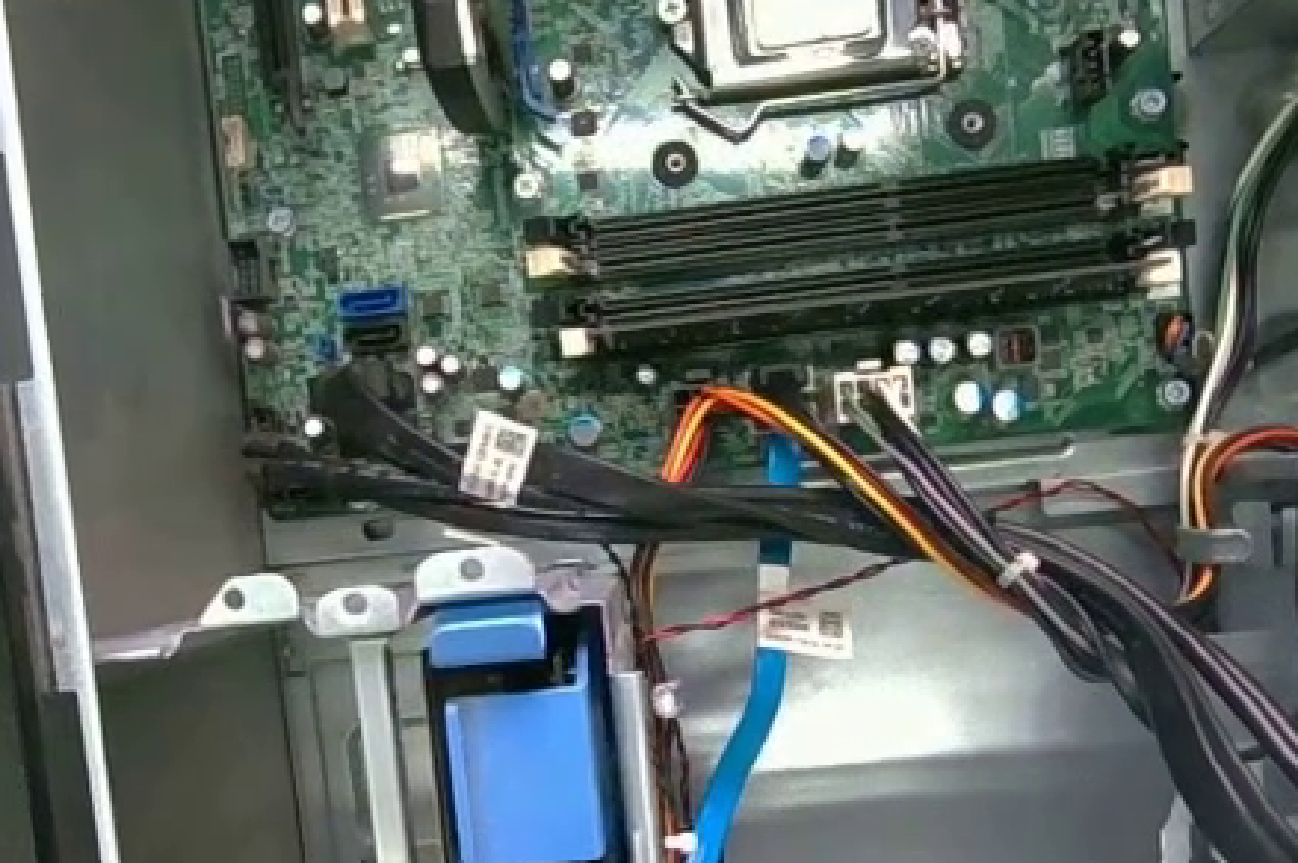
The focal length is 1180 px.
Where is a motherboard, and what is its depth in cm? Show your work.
Position in the image: (592, 146)
Edge pixels: (220, 166), (1184, 166)
Size in the image = 1184 - 220 = 964 px
Physical size: about 24.0 cm
Distance from the camera = focal length * physical size / size in the image = 1180 * 24.0 / 964 = 29.4 cm
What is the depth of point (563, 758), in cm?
17.4
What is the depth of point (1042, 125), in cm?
29.4
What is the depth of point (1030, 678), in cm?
32.1
